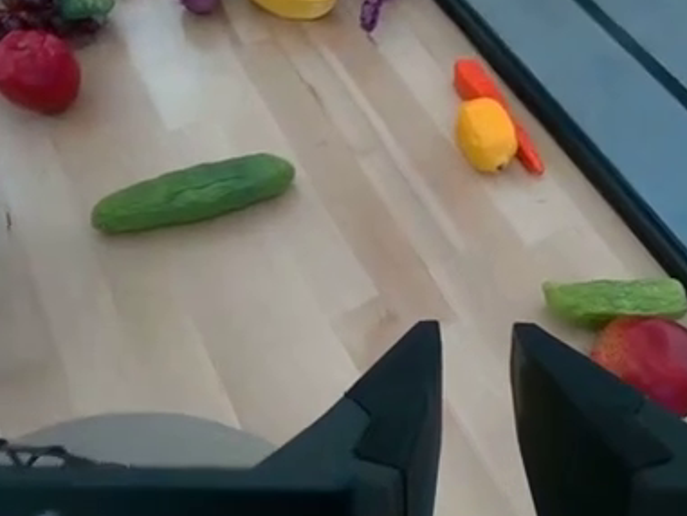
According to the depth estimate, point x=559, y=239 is 514 millimetres from the camera.
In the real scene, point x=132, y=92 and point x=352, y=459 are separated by 589 millimetres, point to point.
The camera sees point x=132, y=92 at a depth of 585 millimetres.
